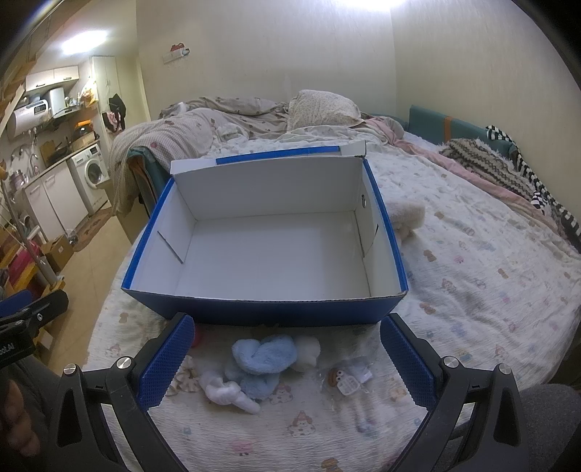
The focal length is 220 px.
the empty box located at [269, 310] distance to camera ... 23.0 cm.
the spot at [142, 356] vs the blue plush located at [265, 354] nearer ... The spot at [142, 356].
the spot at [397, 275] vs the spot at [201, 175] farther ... The spot at [201, 175].
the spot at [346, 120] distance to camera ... 104.8 cm.
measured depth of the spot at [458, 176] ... 67.1 cm.
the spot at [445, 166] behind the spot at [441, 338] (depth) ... 47.9 cm.
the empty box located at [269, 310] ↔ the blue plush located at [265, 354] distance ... 4.7 cm.
